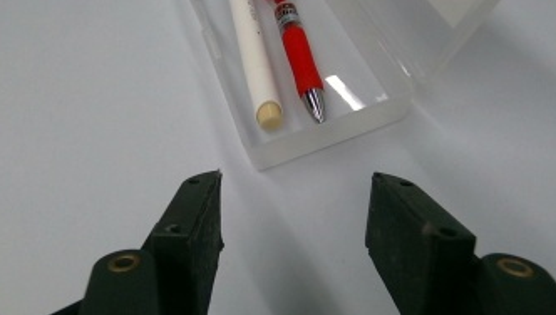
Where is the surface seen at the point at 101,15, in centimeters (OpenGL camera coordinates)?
(-10.8, 8.7, -22.0)

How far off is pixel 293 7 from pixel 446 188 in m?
0.112

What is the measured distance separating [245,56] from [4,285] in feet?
0.476

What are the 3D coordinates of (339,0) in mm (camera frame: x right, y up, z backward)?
(32, 84, -199)

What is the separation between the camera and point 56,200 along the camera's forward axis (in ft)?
0.524

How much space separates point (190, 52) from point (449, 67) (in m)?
0.128

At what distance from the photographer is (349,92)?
0.169 meters

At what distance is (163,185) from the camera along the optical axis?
15.7 centimetres

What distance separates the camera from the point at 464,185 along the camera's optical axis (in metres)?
0.142

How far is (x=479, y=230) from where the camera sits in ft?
0.436

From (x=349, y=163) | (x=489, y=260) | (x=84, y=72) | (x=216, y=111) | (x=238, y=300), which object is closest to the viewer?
(x=489, y=260)

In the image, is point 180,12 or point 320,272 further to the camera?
point 180,12

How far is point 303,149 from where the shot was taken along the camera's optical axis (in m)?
0.152

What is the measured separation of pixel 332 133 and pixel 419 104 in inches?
1.70

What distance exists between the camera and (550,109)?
0.154 m

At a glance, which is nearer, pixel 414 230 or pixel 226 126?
pixel 414 230

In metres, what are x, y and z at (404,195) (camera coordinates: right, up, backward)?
(0.029, -0.009, -0.084)

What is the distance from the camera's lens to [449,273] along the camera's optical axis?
70 mm

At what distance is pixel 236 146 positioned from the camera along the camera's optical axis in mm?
162

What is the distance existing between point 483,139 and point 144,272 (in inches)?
5.53

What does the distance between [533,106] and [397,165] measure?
0.204 feet

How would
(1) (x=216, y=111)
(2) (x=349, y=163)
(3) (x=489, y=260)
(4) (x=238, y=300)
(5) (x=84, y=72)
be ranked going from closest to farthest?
(3) (x=489, y=260), (4) (x=238, y=300), (2) (x=349, y=163), (1) (x=216, y=111), (5) (x=84, y=72)
